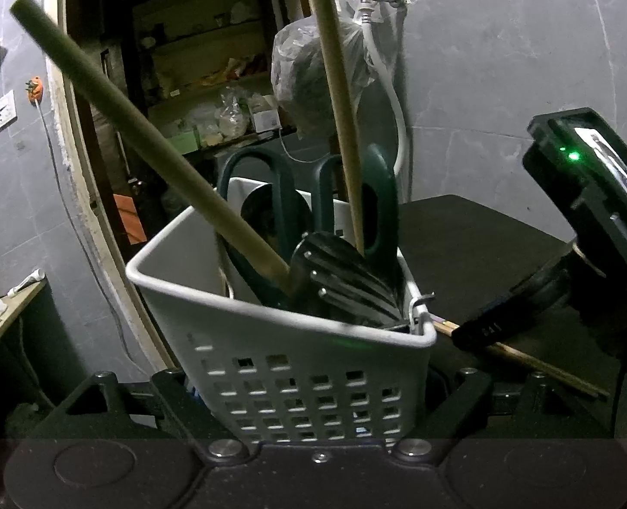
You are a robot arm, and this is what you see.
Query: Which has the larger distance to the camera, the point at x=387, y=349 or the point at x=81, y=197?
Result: the point at x=81, y=197
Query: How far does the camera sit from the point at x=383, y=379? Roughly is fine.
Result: 0.09 m
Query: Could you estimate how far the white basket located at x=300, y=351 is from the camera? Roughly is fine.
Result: 0.08 m
